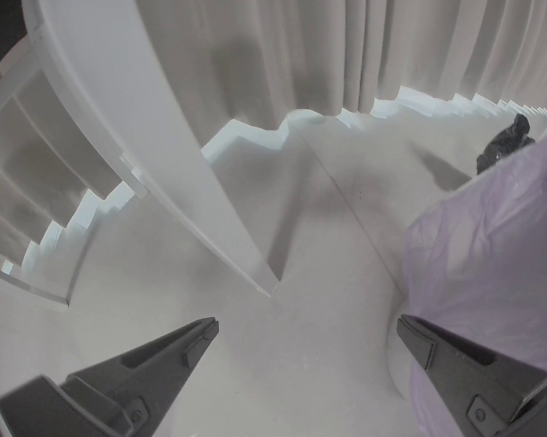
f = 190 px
- Which of these is closer to the viewer: the surface at column 428, row 84 or the surface at column 427, row 151?
Options: the surface at column 428, row 84 | the surface at column 427, row 151
- the surface at column 427, row 151
- Taking depth into account, what's the distance between the surface at column 287, row 79 and the surface at column 447, row 79?
Options: 14 centimetres | 33 centimetres | 51 centimetres | 21 centimetres
- 51 centimetres
- depth of the surface at column 132, row 206
Options: 5 centimetres | 10 centimetres | 20 centimetres | 41 centimetres
- 41 centimetres
- Give the depth of the surface at column 287, row 79 relative to the camera.
Options: 38 centimetres | 26 centimetres | 55 centimetres
- 38 centimetres
- How far back from the lens is the surface at column 439, row 102?
Options: 44 centimetres | 77 centimetres
- 44 centimetres
- I want to know how far the surface at column 367, row 268 is from the camera.
Options: 44 centimetres | 25 centimetres | 78 centimetres
- 25 centimetres
- depth of the surface at column 447, row 79
Options: 22 centimetres | 13 centimetres | 36 centimetres
- 36 centimetres
